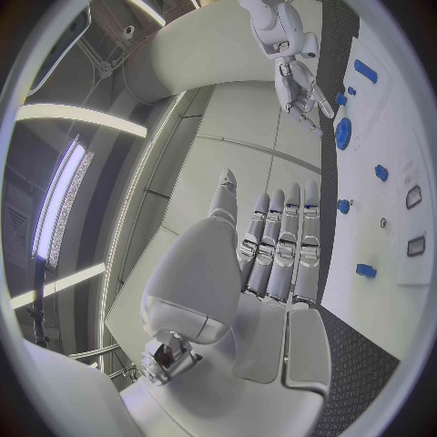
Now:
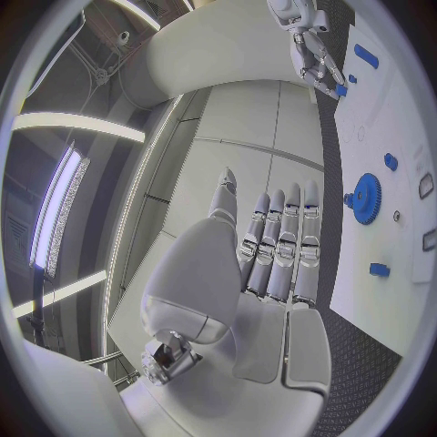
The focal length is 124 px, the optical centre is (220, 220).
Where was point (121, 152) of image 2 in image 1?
[122, 146]
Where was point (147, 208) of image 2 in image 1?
[147, 203]
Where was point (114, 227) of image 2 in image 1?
[113, 220]
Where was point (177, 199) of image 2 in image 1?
[177, 196]
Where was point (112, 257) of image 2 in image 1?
[111, 250]
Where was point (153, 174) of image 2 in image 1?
[154, 169]
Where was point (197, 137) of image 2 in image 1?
[198, 134]
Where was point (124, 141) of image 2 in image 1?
[125, 135]
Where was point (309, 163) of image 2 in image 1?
[308, 166]
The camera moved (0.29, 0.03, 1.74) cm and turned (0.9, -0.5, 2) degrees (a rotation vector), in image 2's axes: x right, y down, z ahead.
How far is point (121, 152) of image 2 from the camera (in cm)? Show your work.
Match in image 1: (122, 146)
Lens distortion: too large to triangulate
Estimated depth ≈ 161.6 cm
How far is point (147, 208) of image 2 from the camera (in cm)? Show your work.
Match in image 1: (147, 203)
Lens distortion: too large to triangulate
Estimated depth ≈ 183.7 cm
